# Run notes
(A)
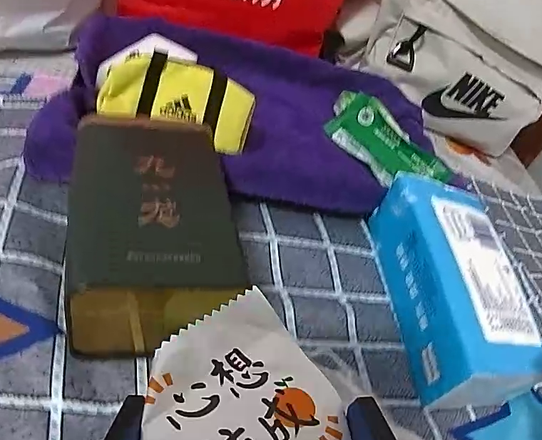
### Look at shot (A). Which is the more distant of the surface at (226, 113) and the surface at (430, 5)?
The surface at (430, 5)

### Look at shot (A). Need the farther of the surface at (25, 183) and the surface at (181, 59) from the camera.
The surface at (181, 59)

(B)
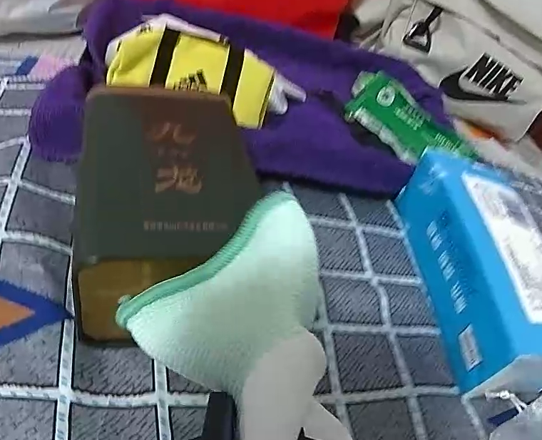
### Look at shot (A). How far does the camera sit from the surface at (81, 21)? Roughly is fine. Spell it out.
Three hundred seventy-one millimetres

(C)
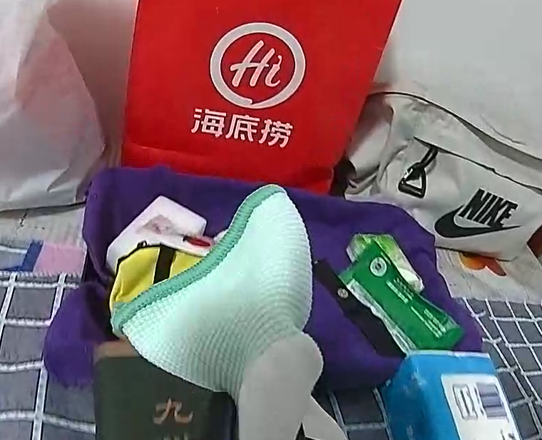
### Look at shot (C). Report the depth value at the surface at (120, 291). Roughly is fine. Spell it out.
Two hundred eighty-three millimetres

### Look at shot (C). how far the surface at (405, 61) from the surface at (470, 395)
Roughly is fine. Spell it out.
Four hundred twenty-two millimetres

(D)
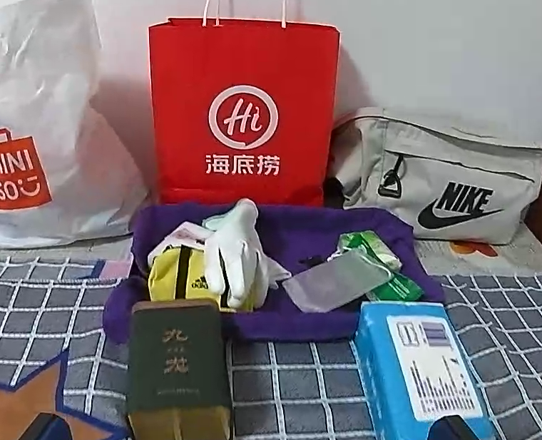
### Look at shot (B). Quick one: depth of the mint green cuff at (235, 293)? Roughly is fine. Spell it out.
One hundred twenty-four millimetres

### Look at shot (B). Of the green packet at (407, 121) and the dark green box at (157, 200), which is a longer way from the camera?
The green packet

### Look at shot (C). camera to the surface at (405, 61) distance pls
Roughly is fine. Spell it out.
Five hundred thirty-two millimetres

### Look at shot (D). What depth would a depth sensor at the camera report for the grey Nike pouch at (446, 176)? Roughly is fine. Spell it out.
Five hundred eighty-three millimetres

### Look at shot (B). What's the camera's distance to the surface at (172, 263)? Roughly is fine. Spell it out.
One hundred forty-seven millimetres

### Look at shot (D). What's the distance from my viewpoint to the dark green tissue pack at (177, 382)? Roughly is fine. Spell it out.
Three hundred one millimetres

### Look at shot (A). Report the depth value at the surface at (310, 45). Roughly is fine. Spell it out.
Four hundred sixty-two millimetres

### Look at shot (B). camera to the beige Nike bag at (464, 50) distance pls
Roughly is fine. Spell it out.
Four hundred fifty-five millimetres

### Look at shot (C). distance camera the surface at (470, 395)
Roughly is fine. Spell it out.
Two hundred seventy-six millimetres

